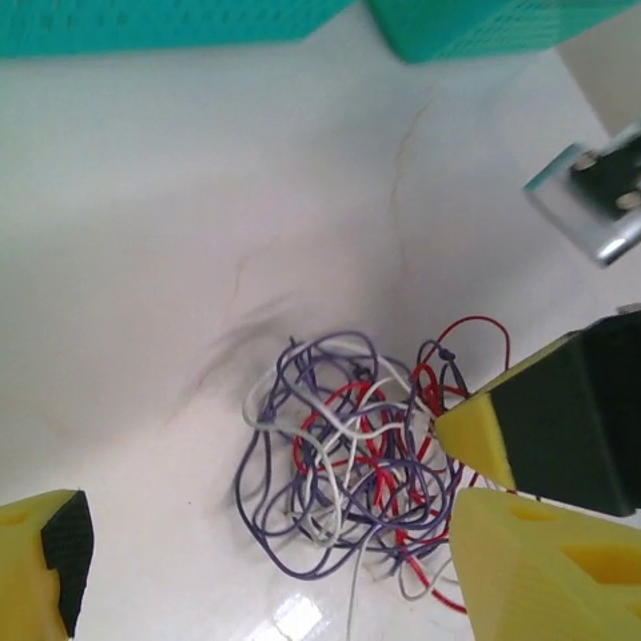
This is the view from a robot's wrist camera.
**Question:** How much lateral travel brings the tool tip in line with the teal perforated plastic baskets at (140, 23)?
(A) 5.4 cm left (B) 5.4 cm right
**Answer:** (A) 5.4 cm left

**Question:** How deep is the teal perforated plastic baskets at (140, 23) relative to the fingertips, in the gripper's pointing direction?
(A) 33.7 cm (B) 18.6 cm (C) 60.9 cm
**Answer:** (B) 18.6 cm

